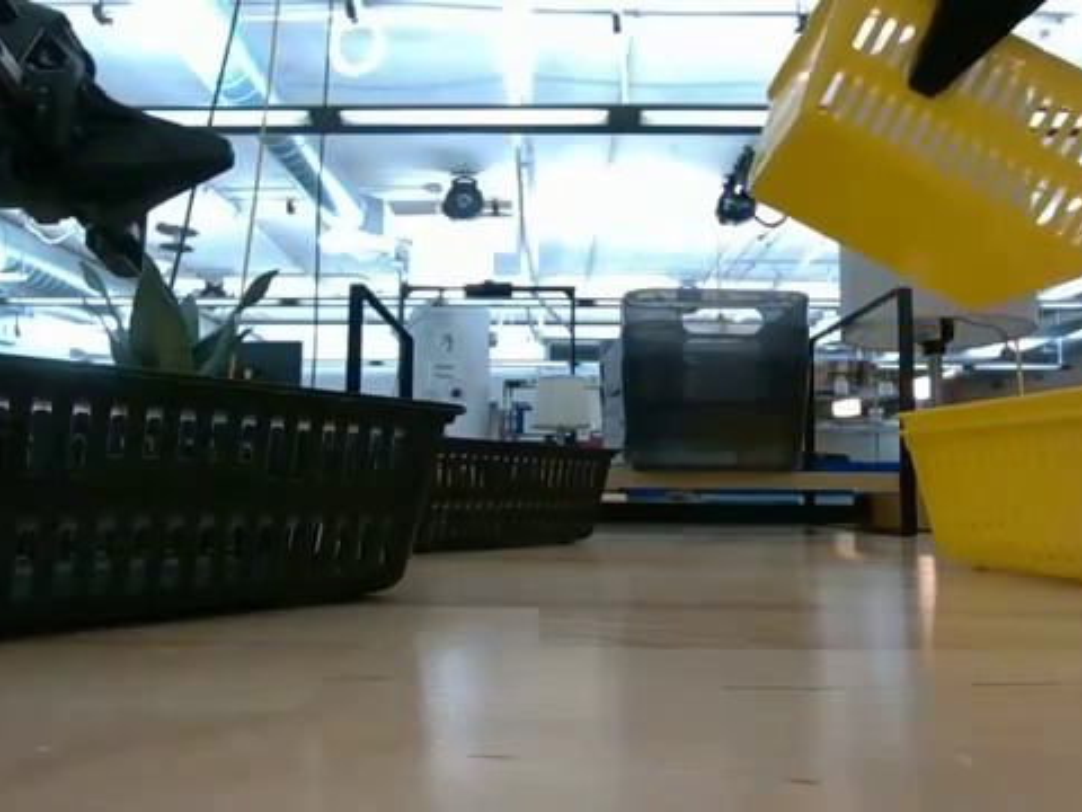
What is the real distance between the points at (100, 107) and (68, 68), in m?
0.02
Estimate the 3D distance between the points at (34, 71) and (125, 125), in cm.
4.2
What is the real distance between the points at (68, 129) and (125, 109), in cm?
3.3
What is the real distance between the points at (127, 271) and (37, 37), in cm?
12.9
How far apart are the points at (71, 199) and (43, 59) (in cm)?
7.5
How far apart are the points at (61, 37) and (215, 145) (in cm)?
10.7
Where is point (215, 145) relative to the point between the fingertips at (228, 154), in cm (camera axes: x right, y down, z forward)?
-0.4, -0.2, -0.9
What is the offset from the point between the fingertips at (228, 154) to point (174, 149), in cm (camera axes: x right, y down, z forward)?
-2.0, 0.4, -1.8
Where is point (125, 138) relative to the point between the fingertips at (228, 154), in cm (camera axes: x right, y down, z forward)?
-4.3, 0.0, -2.4
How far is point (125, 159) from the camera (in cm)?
36.8
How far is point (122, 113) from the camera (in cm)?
37.6
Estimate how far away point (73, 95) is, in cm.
35.8
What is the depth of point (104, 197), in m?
0.39
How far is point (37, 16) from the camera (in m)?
0.38
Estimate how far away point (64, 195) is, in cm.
39.3
